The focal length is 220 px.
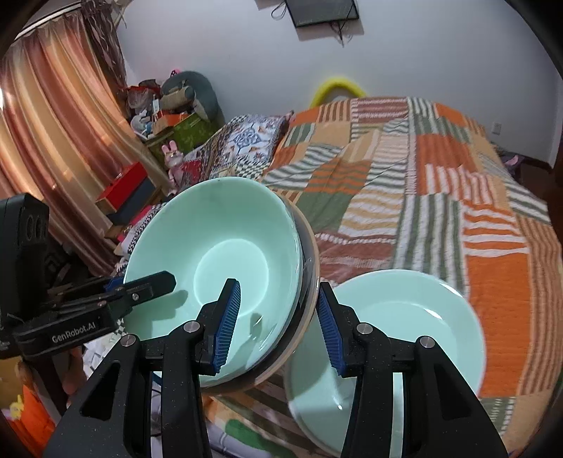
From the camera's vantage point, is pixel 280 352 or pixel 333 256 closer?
pixel 280 352

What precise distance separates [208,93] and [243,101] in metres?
0.279

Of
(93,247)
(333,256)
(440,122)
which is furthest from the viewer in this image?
(93,247)

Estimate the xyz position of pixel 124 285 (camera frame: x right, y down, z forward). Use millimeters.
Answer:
(-108, 37, 125)

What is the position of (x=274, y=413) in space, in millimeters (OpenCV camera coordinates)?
(0, 171, 155)

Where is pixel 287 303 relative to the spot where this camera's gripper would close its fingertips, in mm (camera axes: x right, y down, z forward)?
(4, -4, -31)

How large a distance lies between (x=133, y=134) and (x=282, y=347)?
1.817 m

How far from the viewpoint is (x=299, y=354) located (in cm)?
17.8

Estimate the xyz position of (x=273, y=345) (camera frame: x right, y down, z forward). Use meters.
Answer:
(-0.001, 0.052, 0.093)

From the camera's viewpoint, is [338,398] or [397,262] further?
[397,262]

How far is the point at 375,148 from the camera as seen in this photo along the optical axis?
0.444 metres

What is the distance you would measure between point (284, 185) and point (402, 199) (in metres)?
0.238

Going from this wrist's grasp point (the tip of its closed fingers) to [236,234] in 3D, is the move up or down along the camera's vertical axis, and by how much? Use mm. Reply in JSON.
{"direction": "up", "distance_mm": 36}

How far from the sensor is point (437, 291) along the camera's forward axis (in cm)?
17.0

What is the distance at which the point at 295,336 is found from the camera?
0.098 metres

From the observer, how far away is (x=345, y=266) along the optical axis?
0.257m

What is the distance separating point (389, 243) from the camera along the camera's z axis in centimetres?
24.3

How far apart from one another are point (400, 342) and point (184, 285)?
166mm

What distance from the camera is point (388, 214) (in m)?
0.284

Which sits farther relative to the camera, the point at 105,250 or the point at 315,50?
the point at 105,250

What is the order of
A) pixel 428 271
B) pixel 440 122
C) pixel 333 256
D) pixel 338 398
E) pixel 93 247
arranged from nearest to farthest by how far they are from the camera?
pixel 338 398 < pixel 428 271 < pixel 333 256 < pixel 440 122 < pixel 93 247

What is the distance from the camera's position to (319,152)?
1.849 ft

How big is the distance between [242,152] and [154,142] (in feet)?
3.582

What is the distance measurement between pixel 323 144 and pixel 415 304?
53.0 centimetres

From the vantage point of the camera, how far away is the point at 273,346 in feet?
0.308

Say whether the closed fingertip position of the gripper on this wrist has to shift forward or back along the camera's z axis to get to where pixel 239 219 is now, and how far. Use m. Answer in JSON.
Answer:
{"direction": "forward", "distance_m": 0.040}

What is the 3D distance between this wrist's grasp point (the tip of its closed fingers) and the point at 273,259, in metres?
0.029
